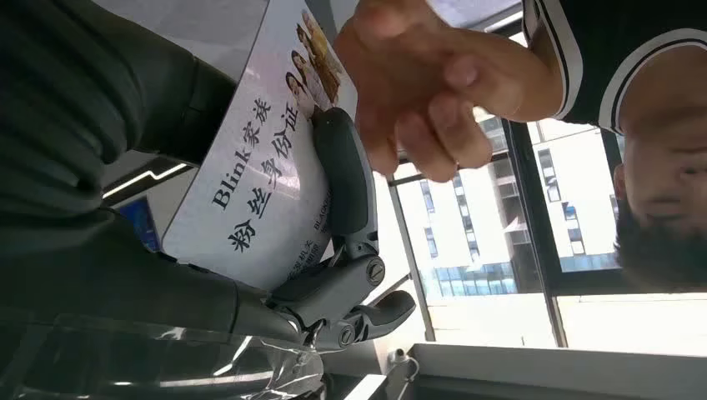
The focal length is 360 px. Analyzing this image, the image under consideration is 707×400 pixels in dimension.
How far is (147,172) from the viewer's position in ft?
15.11

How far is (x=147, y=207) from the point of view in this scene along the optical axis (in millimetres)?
4728

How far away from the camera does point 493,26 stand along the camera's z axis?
3.02m

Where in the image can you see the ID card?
[259,167]
